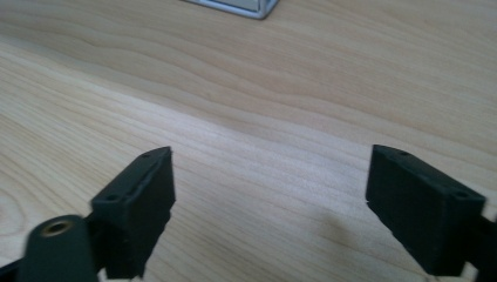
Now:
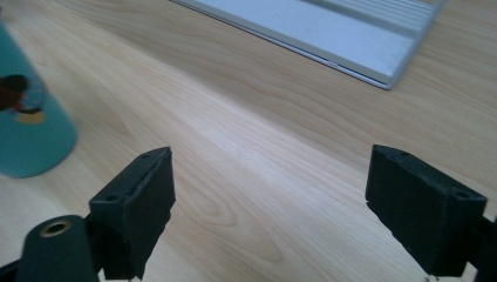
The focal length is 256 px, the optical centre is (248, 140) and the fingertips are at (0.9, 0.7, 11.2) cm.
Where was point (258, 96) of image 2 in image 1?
[91, 51]
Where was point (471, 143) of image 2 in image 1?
[356, 67]
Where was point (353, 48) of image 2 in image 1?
out of view
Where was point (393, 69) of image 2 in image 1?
out of view
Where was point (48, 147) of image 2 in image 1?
out of view
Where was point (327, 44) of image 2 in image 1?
out of view
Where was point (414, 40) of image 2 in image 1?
out of view
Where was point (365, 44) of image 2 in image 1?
out of view
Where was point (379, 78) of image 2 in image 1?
[248, 5]
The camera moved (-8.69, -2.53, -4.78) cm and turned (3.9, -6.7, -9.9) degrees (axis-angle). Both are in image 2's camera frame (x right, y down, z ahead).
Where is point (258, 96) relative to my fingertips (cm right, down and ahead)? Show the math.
Match in image 1: (91, 51)
Lens distortion: small
Corrected for the turn = (91, 51) rotated by (-3.9, 6.7, 9.9) degrees = (147, 54)
Shift in x = 147 - 258 = -111 px
Pixels from centre = 147 - 248 = -101 px
Depth = (focal length * move right - pixels from centre * move ahead) / shift = (256 * (-8.69) - (-101) * (-4.78)) / (-111) = (-2224.64 - 482.78) / (-111) = -2707.42 / (-111) = 24.4 cm
Right of the camera = (x - centre x) * depth / focal length = (258 - 248) * 24.4 / 256 = 1.0 cm
Down from the camera = (y - centre y) * depth / focal length = (96 - 140) * 24.4 / 256 = -4.2 cm
From the fingertips = (right, down, depth) - fingertips = (1.0, -4.2, 24.4) - (0.9, 0.7, 11.2) = (0.1, -4.9, 13.2) cm
Would the fingertips close on that exact spot? no
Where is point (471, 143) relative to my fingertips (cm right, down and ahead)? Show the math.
Match in image 1: (356, 67)
Lens distortion: small
Corrected for the turn = (356, 67) rotated by (-3.9, 6.7, 9.9) degrees = (401, 105)
Shift in x = 401 - 471 = -70 px
Pixels from centre = 401 - 248 = 153 px
Depth = (focal length * move right - pixels from centre * move ahead) / shift = (256 * (-8.69) - 153 * (-4.78)) / (-70) = (-2224.64 - (-731.34)) / (-70) = -1493.3 / (-70) = 21.3 cm
Right of the camera ~ 18.8 cm
Down from the camera ~ 0.3 cm
From the fingertips = (right, down, depth) - fingertips = (18.8, 0.3, 21.3) - (0.9, 0.7, 11.2) = (17.9, -0.4, 10.1) cm
Would the fingertips close on that exact spot? no
